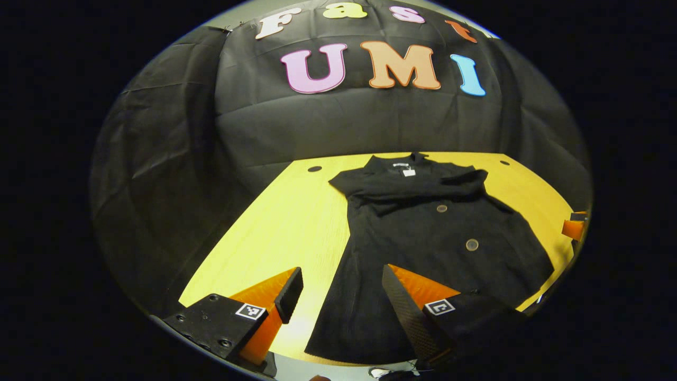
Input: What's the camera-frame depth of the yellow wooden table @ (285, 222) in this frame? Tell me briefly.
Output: About 32 centimeters from the camera.
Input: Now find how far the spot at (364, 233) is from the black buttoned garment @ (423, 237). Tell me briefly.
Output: approx 10 centimeters
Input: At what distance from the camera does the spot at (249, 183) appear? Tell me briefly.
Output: The spot at (249, 183) sits about 84 centimeters away.
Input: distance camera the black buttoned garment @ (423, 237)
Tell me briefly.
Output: Around 23 centimeters.
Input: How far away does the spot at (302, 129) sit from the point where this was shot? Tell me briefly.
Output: The camera is 68 centimeters from the spot at (302, 129).
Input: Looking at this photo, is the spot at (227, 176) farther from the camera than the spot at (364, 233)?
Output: Yes.
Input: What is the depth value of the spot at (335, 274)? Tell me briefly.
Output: Somewhere near 20 centimeters.
